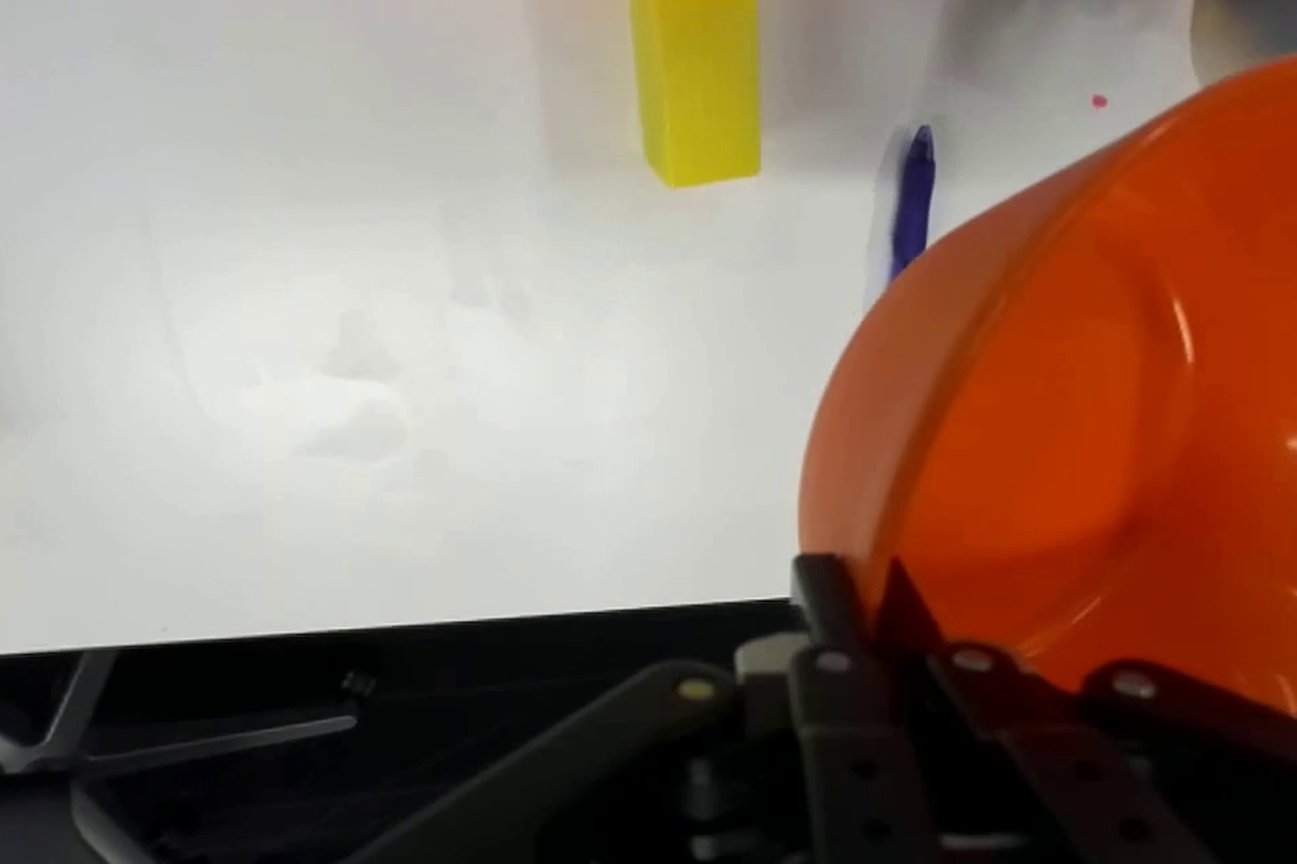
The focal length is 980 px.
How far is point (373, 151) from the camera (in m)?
0.293
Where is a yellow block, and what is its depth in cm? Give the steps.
Location: (708, 151)
Opposite edges: (639, 94), (758, 90)
Size in the image = √((758 - 639)² + (94 - 90)²) = 119 px
True size ≈ 3.5 cm
Depth = focal length × true size / size in the image = 980 × 3.5 / 119 = 28.8 cm
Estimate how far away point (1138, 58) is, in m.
0.339
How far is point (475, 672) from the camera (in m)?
1.477
